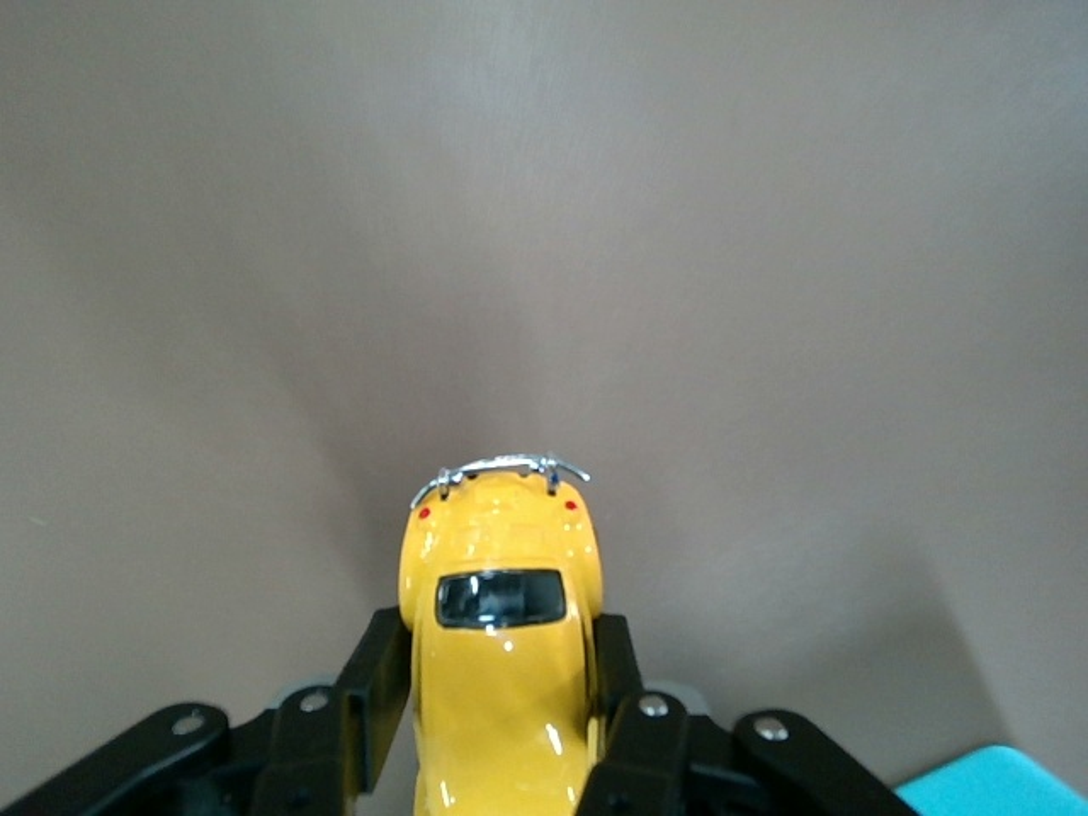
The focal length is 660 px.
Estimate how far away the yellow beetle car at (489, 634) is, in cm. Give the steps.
Real size ≈ 3.8 cm
Edge pixels: (413, 634), (592, 634)
Size in pixels = 592 - 413 = 179 px
Depth = focal length · real size / size in pixels = 660 · 3.8 / 179 = 14.0 cm
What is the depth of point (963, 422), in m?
0.232
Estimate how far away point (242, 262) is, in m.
0.225
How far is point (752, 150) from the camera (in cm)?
22.1
